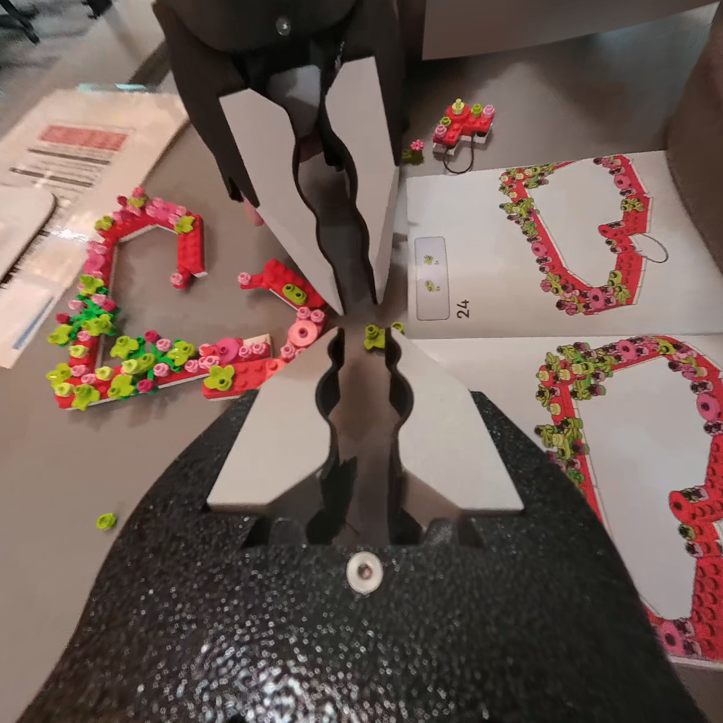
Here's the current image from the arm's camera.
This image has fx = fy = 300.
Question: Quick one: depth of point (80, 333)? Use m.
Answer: Estimated at 0.20 m.

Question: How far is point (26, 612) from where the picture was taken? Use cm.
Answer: 15 cm from the camera.

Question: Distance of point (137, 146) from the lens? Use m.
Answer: Close to 0.28 m.

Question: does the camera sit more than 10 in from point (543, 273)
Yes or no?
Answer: No.

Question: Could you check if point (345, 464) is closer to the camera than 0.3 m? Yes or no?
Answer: Yes.

